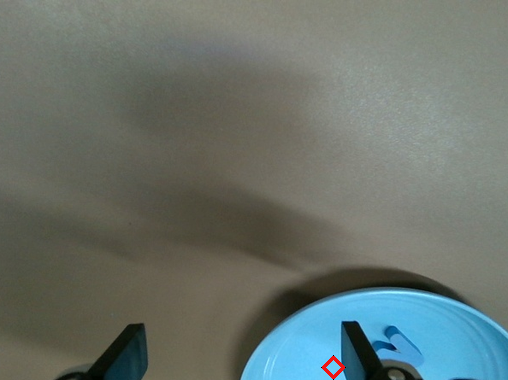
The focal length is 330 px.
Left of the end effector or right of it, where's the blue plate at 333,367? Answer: right
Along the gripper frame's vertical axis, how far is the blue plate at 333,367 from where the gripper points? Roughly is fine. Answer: down: 65 mm
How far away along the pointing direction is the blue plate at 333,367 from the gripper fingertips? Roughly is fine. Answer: 67 mm
